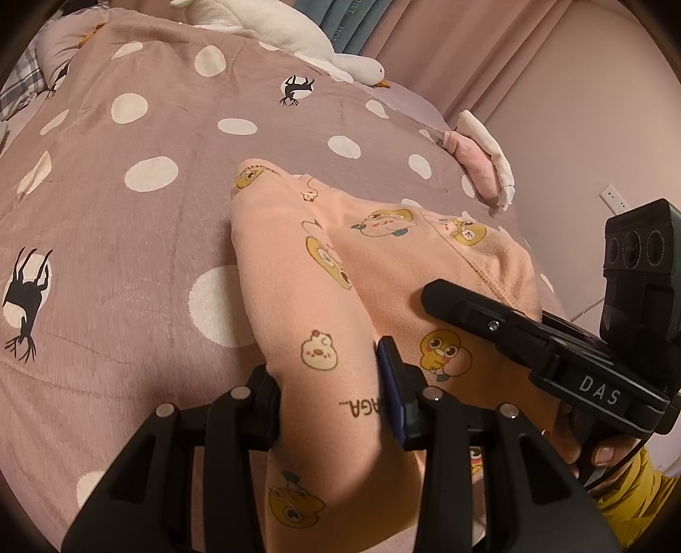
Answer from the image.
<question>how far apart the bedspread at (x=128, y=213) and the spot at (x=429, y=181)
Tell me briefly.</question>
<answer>22.3 inches or so.</answer>
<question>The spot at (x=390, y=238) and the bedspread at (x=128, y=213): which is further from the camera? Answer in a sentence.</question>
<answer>The bedspread at (x=128, y=213) is more distant.</answer>
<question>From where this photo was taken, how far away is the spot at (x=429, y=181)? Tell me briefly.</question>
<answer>About 21.5 inches.</answer>
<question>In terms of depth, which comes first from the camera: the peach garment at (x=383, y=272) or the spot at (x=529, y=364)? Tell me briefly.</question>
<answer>The spot at (x=529, y=364), by the look of it.</answer>
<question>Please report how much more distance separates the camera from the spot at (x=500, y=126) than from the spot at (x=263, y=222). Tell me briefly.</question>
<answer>41.2 inches behind.</answer>
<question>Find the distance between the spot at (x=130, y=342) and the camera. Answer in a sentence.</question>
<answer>The camera is 5.2 inches from the spot at (x=130, y=342).</answer>
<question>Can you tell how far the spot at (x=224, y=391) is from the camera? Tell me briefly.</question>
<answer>5.8 inches or so.</answer>
